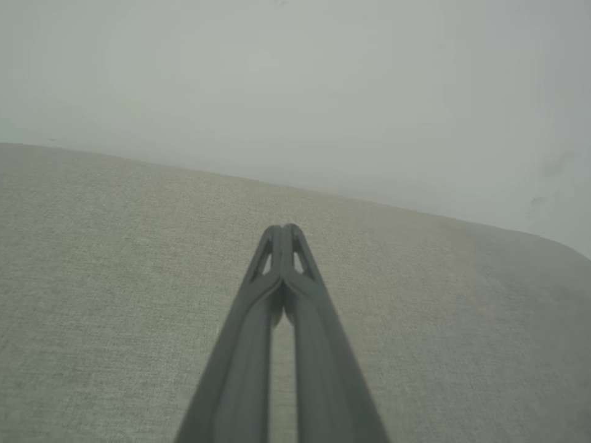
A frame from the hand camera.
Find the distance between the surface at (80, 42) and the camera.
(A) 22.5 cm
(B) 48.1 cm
B
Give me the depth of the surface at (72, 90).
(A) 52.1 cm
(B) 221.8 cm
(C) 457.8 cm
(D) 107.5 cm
A
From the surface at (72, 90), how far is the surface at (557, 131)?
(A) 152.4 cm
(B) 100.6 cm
B
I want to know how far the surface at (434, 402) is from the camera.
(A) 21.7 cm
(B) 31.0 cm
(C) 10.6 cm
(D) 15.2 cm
A
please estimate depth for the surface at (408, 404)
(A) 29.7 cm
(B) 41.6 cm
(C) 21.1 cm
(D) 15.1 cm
C
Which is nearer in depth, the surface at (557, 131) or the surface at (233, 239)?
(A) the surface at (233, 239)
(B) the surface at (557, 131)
A
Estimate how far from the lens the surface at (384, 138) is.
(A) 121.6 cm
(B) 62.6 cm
B
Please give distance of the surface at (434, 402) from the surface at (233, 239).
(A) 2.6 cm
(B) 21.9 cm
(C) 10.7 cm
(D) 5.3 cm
B
